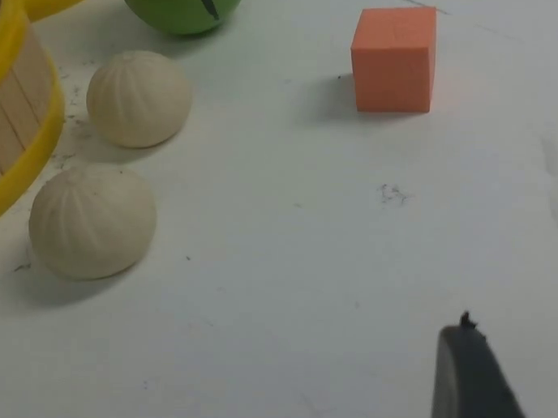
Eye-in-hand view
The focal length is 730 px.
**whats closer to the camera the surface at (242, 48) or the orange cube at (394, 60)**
the orange cube at (394, 60)

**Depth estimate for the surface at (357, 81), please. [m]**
0.337m

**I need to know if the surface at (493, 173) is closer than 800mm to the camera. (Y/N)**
Y

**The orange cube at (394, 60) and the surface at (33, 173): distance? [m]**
0.180m

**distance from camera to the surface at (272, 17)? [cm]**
42.5cm

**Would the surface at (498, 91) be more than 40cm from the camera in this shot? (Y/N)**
N

